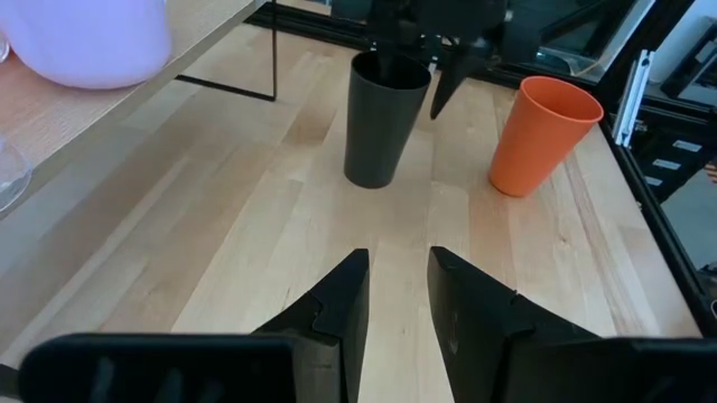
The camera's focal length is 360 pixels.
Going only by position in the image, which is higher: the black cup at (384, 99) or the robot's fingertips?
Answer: The black cup at (384, 99).
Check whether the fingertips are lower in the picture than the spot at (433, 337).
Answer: No.
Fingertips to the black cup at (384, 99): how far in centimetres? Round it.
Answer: Approx. 25 cm.
